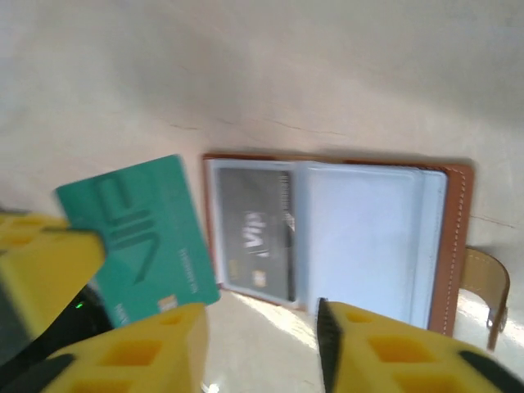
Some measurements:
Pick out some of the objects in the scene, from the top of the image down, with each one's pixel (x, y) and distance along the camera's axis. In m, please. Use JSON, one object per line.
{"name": "brown leather card holder", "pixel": [460, 177], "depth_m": 0.143}
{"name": "gray vip card", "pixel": [257, 223], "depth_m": 0.203}

